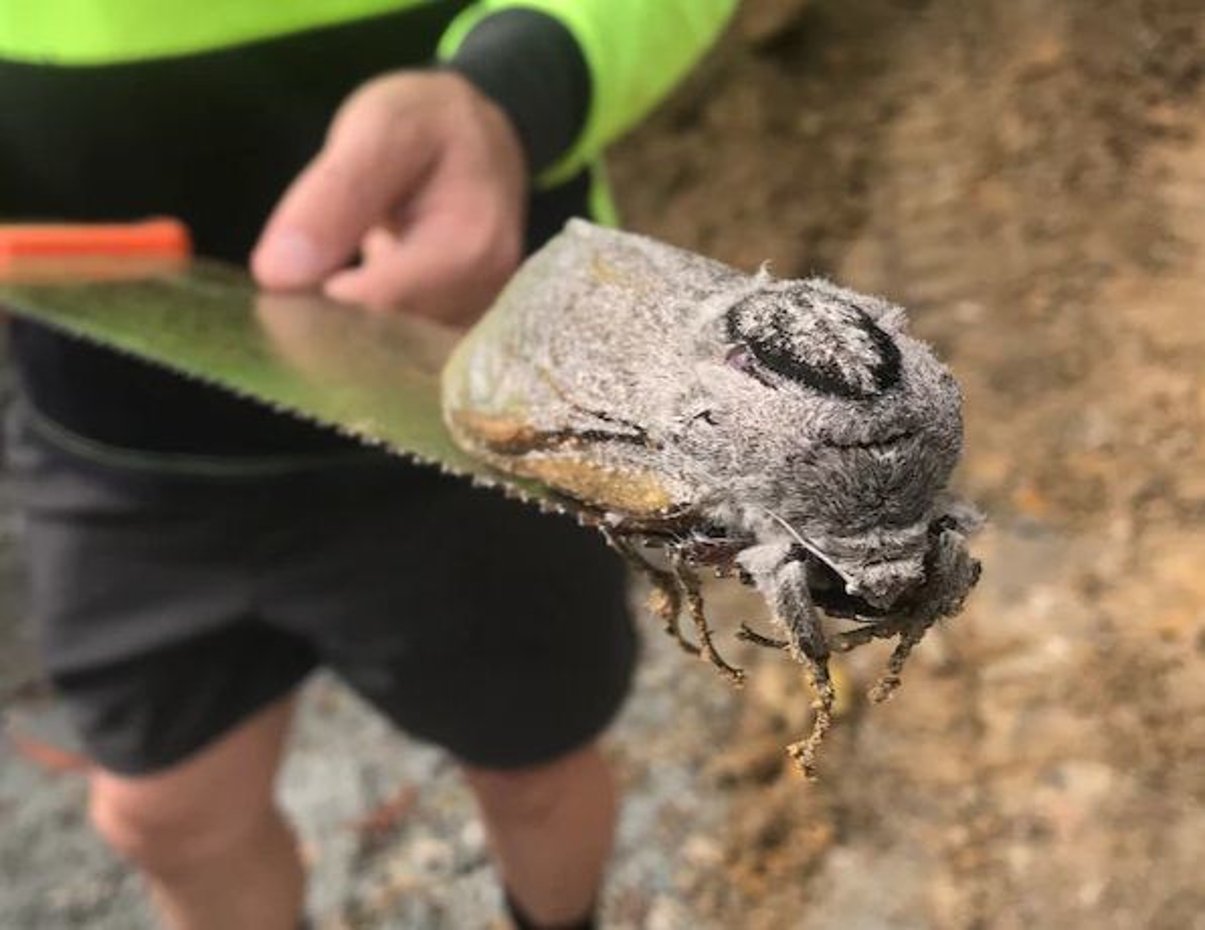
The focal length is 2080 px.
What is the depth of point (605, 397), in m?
0.41
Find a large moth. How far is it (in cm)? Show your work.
Location: (730, 439)
Endpoints: (500, 302), (969, 585)
Apparent span = sqrt((969 - 500)^2 + (585 - 302)^2) = 548 px
Real span: about 10.0 cm
Depth = focal length * real span / apparent span = 2080 * 10.0 / 548 = 38.0 cm
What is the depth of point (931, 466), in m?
0.37
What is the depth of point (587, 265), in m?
0.44
